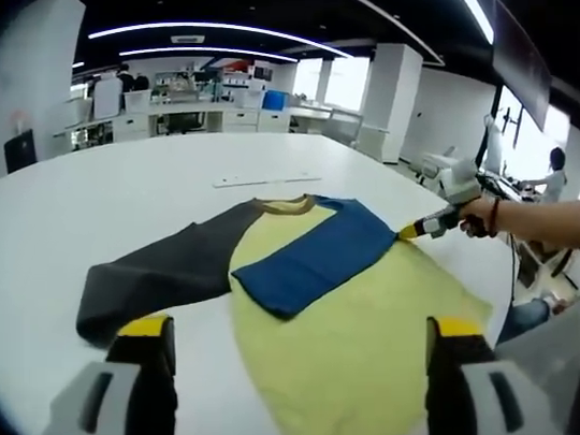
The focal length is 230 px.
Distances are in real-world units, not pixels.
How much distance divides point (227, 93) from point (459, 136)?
5728 mm

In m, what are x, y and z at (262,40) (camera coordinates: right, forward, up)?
(-0.876, 5.237, 5.340)

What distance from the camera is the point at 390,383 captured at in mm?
168

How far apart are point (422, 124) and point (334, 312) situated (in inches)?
218.12

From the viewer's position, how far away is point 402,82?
3.462 meters

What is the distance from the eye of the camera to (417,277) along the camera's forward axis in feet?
1.047

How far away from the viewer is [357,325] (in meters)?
0.234

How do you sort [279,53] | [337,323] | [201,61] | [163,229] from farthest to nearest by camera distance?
[279,53] → [201,61] → [163,229] → [337,323]

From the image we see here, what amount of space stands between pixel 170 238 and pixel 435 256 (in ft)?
1.588

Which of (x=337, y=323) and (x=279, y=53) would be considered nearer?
(x=337, y=323)

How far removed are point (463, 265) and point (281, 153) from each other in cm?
67.7

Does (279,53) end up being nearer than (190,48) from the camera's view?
No

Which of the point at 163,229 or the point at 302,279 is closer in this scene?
the point at 302,279

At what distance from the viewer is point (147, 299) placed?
21.0 cm

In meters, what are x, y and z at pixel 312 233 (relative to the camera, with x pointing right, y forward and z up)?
(0.037, 0.381, -0.027)

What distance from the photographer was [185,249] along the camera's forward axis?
0.299 m

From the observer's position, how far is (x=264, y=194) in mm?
495

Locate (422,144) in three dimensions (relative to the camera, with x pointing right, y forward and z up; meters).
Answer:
(3.052, 4.403, 1.723)

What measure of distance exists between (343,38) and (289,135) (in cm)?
525.8

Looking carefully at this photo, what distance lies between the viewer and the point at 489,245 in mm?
460

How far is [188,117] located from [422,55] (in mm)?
4765

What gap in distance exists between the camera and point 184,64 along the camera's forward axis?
16.517 feet

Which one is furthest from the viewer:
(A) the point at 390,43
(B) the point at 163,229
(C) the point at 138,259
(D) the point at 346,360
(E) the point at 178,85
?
(E) the point at 178,85
